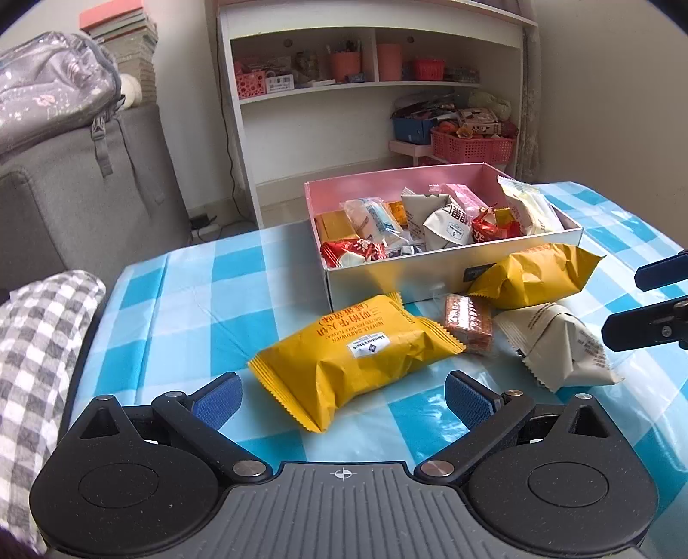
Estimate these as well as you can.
length estimate for the red packet at pixel (342,253) (cm) ... 5
the red packet at pixel (342,253)/the white packet at pixel (555,344) closer to camera ... white packet
which nearer the box at pixel (424,276) or the pale yellow snack packet at pixel (361,348) ... pale yellow snack packet
